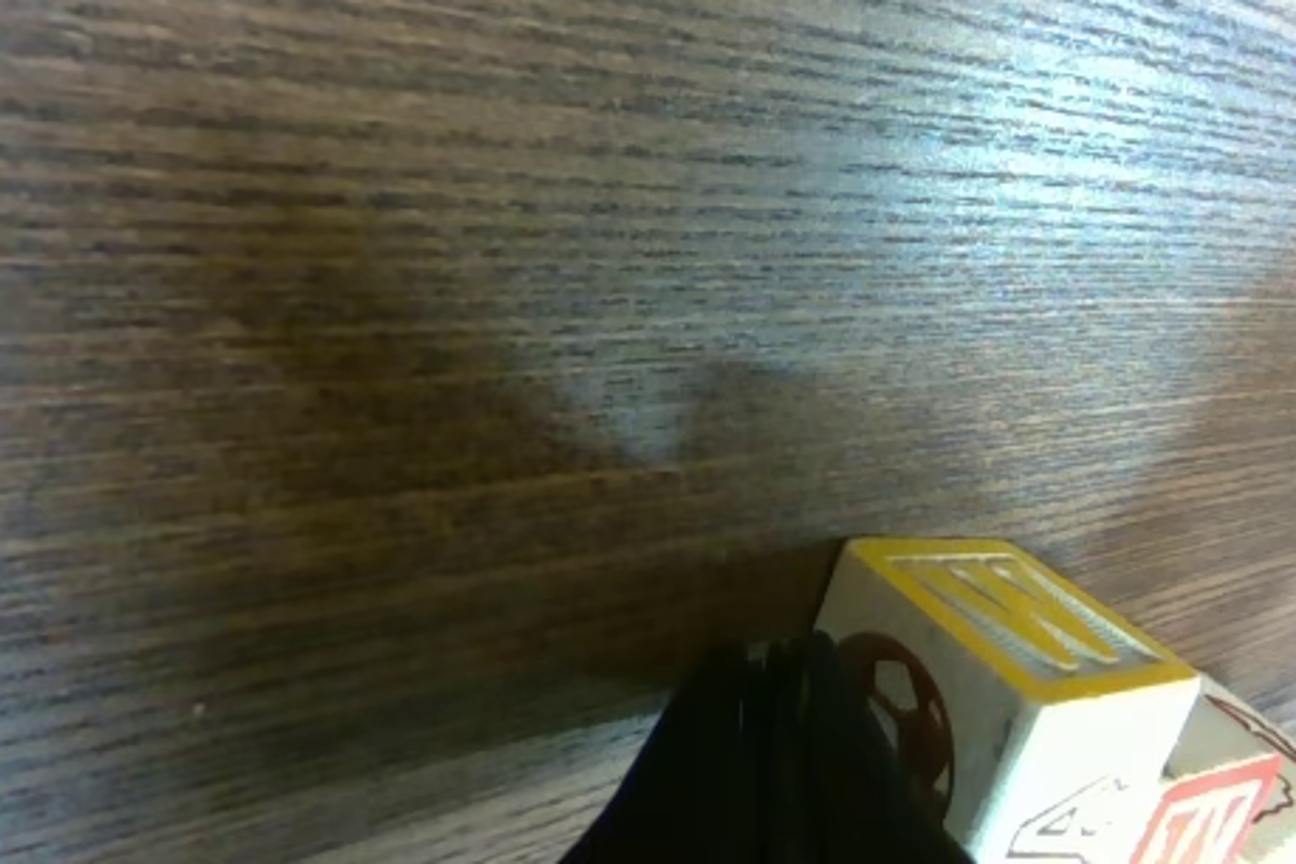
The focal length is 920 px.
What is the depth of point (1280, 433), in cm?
14.9
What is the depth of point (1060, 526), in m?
0.12
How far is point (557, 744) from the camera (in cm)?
9.2
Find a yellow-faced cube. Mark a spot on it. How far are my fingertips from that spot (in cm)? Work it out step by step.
Where the fingertips would meet: at (764, 683), depth ≈ 9.5 cm
Yellow-faced cube: at (1032, 698), depth ≈ 8.1 cm
Forward = object depth - fingertip depth = 8.1 - 9.5 = -1.4 cm
Right of the fingertips ≈ 2.4 cm
Down from the fingertips ≈ -0.4 cm
Straight-line distance = √(forward² + right² + down²) = √((-1.4)² + 2.4² + (-0.4)²) = 2.8 cm
